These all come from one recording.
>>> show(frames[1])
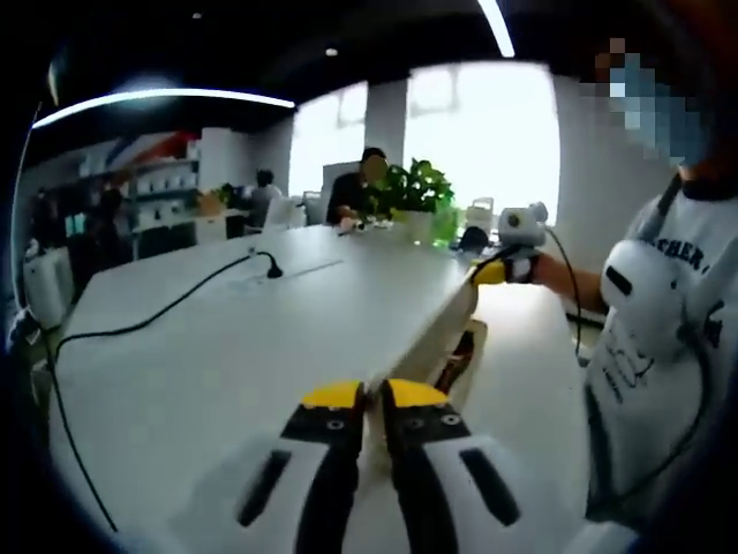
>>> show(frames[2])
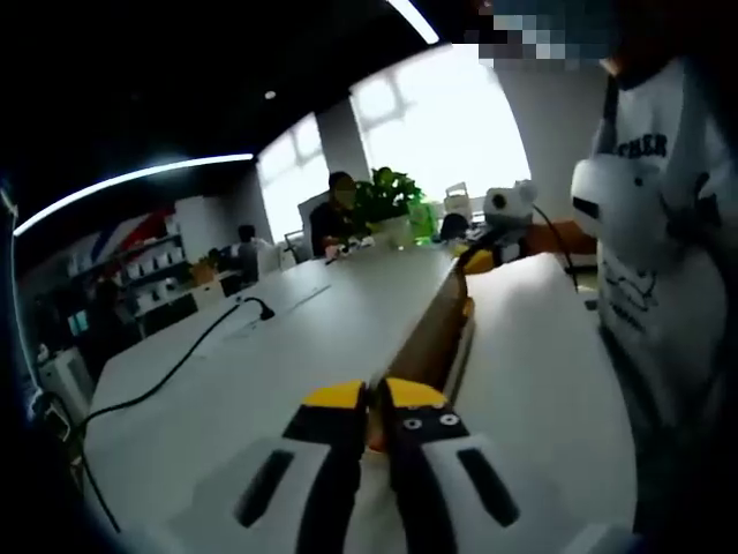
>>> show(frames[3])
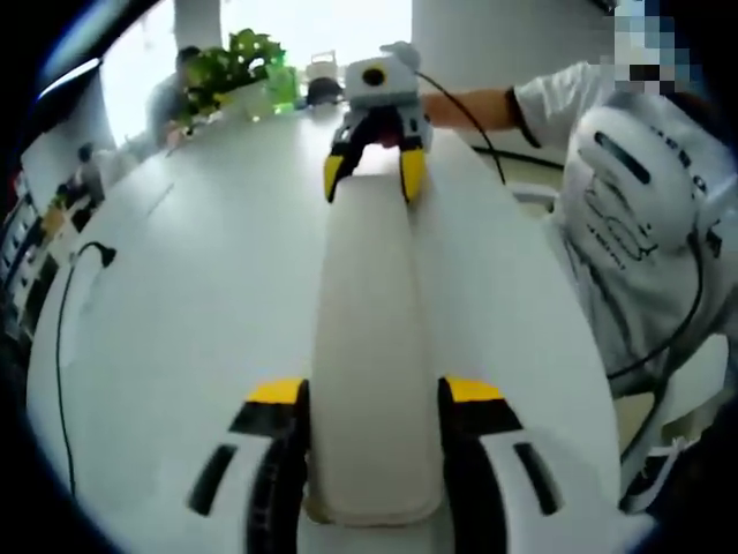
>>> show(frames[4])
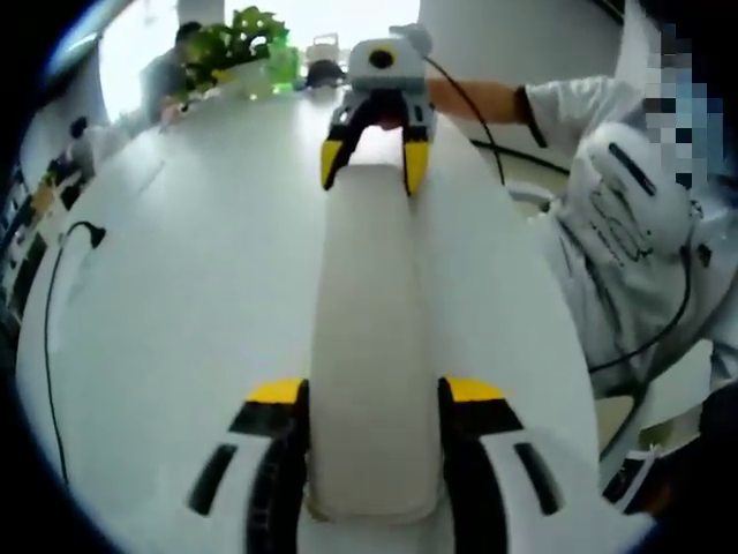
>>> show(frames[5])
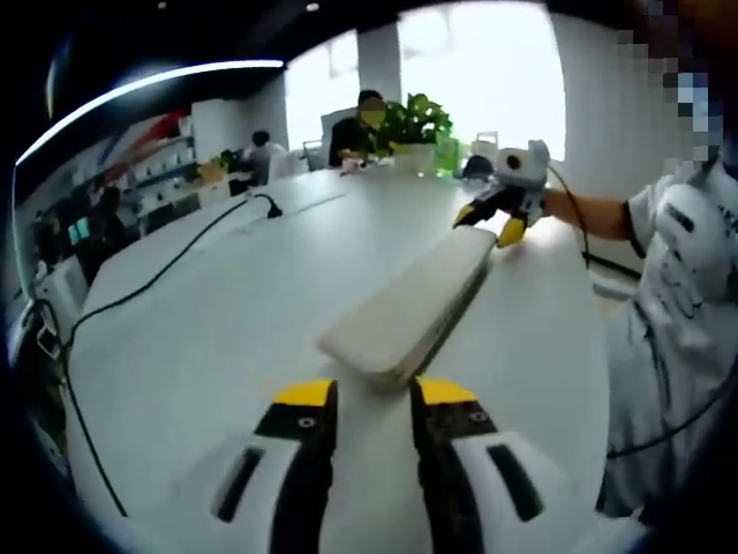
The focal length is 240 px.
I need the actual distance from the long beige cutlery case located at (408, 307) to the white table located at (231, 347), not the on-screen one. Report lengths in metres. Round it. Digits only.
0.15

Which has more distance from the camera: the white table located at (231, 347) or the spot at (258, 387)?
white table located at (231, 347)

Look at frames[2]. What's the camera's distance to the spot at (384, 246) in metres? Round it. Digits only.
1.02

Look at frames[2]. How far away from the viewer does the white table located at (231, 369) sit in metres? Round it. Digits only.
0.30

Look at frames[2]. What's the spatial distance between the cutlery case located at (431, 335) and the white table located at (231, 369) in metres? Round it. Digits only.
0.31

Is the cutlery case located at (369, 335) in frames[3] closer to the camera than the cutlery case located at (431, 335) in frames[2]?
yes

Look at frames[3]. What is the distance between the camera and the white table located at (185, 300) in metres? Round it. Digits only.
0.16

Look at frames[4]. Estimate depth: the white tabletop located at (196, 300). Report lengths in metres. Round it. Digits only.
0.15

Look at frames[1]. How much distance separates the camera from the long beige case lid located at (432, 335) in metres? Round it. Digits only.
0.17

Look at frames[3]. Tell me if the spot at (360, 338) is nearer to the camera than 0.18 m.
yes

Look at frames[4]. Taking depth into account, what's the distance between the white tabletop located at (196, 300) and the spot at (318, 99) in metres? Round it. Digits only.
0.55

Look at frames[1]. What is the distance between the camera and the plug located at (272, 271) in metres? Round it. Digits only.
0.50

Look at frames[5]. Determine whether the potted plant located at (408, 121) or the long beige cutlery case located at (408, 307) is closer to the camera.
long beige cutlery case

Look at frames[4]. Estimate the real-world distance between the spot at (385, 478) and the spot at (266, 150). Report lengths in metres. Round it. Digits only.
0.37

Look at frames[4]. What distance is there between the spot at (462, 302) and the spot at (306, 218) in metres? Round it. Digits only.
0.15

